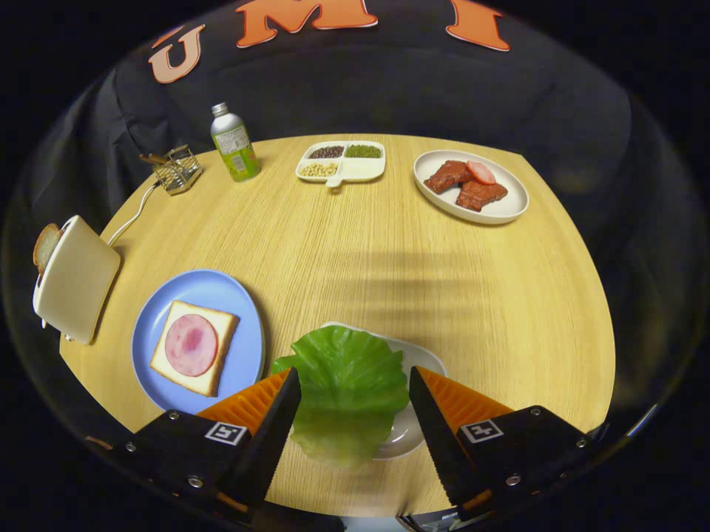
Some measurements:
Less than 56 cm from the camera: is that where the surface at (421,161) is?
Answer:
Yes
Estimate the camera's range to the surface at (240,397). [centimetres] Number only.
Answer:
9.6
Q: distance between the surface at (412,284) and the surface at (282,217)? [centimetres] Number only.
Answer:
22.2
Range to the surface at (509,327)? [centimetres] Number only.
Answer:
22.9
